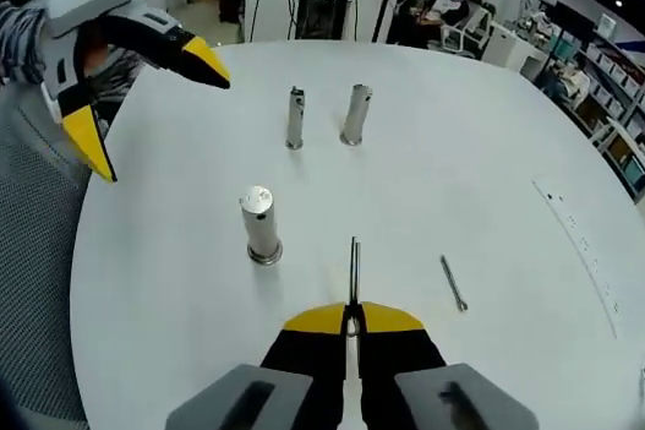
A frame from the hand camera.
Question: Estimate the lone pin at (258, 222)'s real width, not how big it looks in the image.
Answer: 1.9 cm

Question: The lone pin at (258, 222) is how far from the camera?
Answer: 14.1 cm

